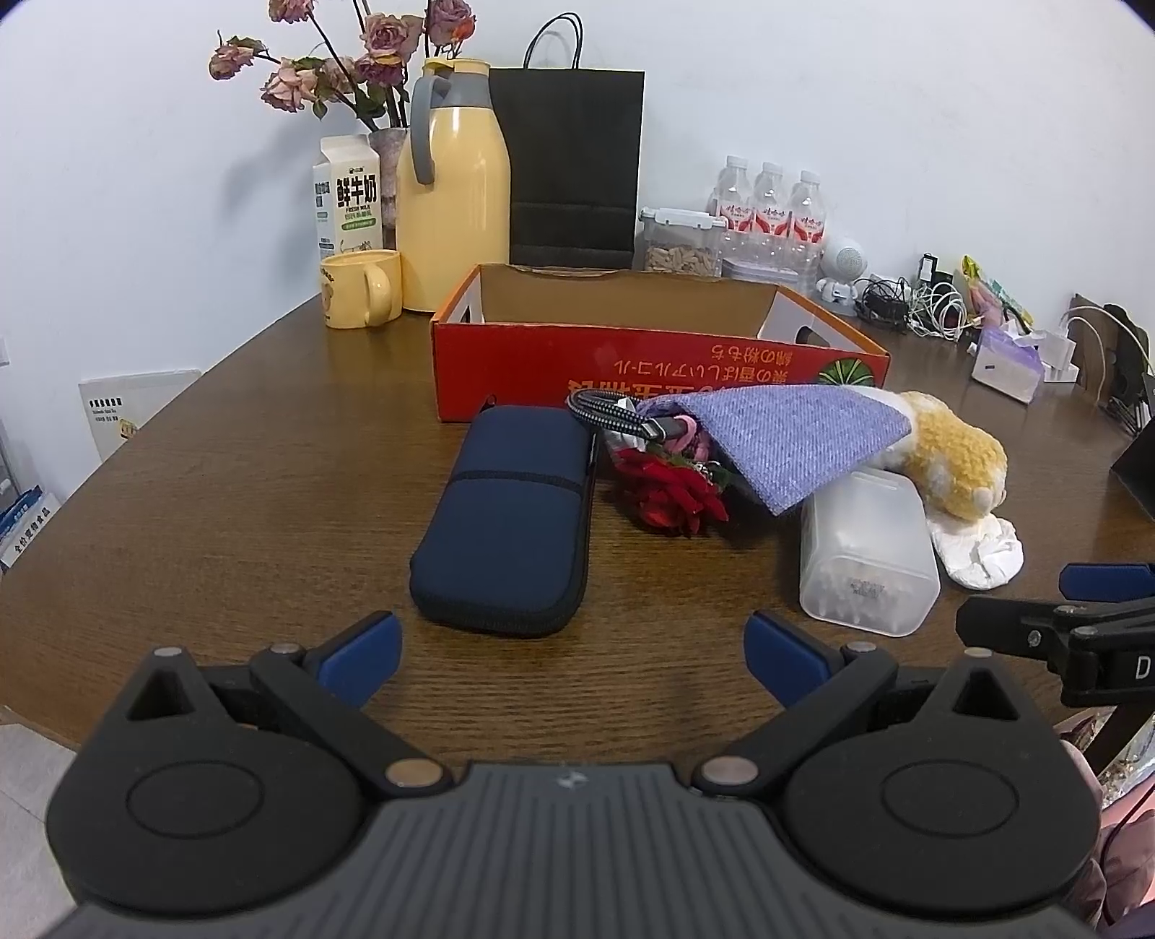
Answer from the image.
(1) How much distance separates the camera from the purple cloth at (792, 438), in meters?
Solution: 0.247 meters
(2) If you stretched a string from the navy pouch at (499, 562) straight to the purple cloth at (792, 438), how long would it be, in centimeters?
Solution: 14.9 centimeters
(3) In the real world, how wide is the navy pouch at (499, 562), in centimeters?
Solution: 6.8 centimeters
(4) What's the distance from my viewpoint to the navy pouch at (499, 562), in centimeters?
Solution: 21.5 centimeters
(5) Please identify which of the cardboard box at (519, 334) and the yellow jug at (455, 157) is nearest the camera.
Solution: the cardboard box
